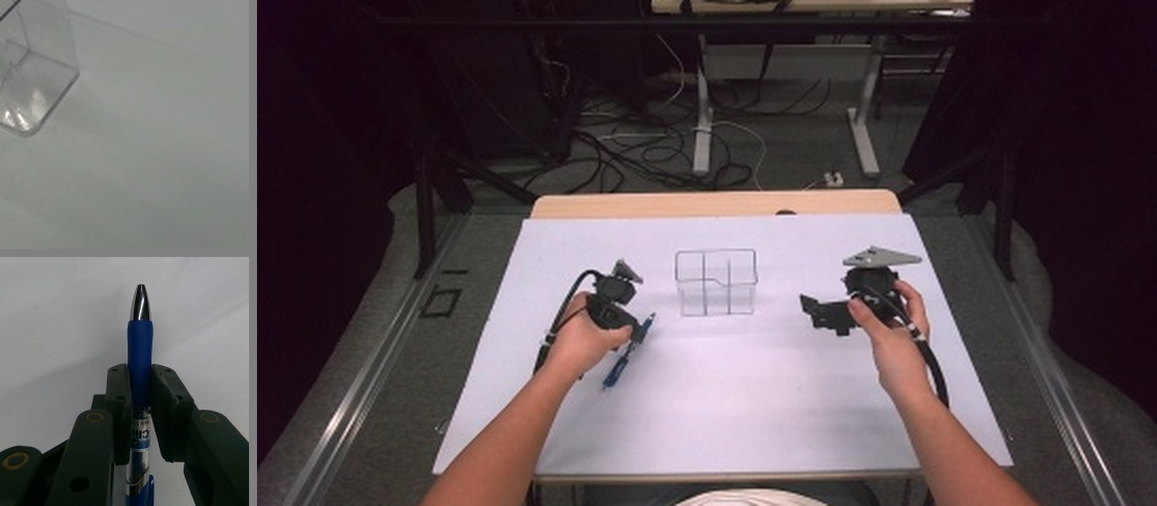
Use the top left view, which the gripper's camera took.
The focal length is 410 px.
lens-to-spot at column 160, row 120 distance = 9.7in.
lens-to-spot at column 238, row 200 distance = 8.5in.
lens-to-spot at column 194, row 8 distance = 11.7in.
lens-to-spot at column 95, row 69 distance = 10.6in.
lens-to-spot at column 143, row 217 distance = 8.4in.
lens-to-spot at column 38, row 12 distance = 7.8in.
